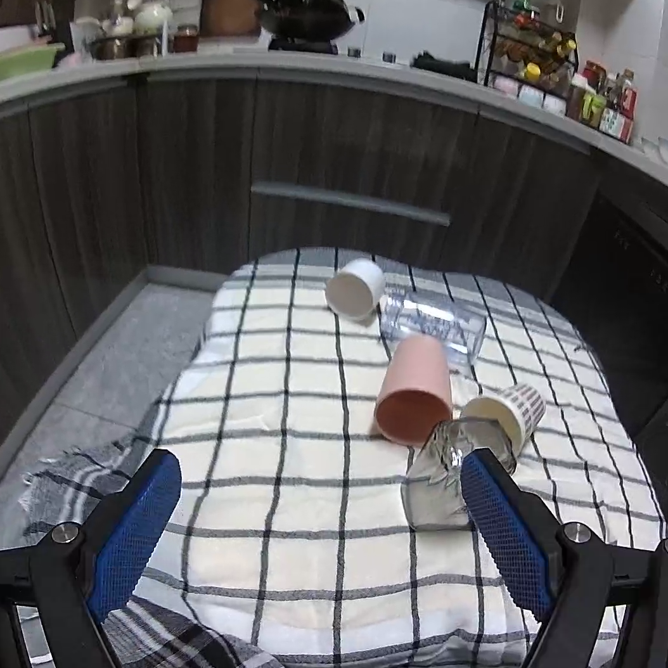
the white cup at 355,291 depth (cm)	49.2
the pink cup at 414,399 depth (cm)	34.9
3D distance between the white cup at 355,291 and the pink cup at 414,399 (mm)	191
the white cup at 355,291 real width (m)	0.082
